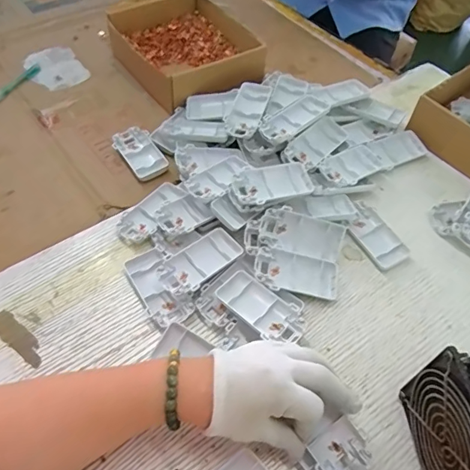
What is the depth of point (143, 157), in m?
0.62
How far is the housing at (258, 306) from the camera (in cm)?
47.1
